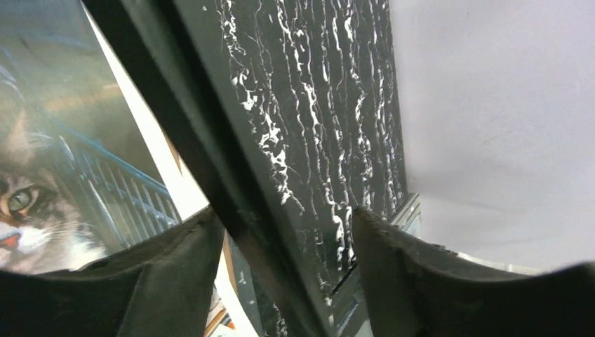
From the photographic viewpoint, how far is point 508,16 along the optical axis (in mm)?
644

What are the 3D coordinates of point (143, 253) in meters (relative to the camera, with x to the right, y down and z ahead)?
(-0.041, 0.023, 0.084)

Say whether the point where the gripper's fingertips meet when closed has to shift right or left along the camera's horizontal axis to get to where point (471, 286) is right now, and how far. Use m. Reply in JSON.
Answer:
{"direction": "right", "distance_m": 0.033}

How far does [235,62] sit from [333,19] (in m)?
0.252

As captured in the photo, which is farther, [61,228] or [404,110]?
[404,110]

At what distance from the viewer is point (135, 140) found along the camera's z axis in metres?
0.239

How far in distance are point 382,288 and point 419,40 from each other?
804 mm

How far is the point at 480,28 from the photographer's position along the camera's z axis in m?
0.677

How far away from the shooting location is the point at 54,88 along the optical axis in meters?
0.196

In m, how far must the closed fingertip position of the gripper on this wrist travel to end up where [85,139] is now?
0.161

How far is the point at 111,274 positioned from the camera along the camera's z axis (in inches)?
2.41

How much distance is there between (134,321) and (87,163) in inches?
7.43

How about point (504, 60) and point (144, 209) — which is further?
point (504, 60)

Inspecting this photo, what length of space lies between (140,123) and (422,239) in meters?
0.890

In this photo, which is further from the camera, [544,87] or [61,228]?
[544,87]

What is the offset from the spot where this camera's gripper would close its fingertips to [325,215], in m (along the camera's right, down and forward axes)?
(0.055, 0.052, 0.327)

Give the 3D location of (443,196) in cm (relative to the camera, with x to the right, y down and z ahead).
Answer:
(42.3, 7.1, 84.2)

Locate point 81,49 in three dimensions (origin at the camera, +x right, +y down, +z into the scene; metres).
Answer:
(-0.146, -0.085, 0.208)

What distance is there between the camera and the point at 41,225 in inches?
7.52

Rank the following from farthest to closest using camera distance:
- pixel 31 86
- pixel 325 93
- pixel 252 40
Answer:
pixel 325 93
pixel 252 40
pixel 31 86

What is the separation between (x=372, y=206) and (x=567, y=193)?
0.468 m

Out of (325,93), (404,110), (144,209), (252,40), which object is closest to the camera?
(144,209)

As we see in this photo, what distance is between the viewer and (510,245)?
30.94 inches

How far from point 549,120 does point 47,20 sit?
2.833 ft

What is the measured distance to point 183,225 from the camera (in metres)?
0.110

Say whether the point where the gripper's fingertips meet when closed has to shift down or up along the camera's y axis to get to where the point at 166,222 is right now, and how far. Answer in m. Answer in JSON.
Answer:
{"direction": "down", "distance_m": 0.026}

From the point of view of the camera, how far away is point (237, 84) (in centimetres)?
32.9
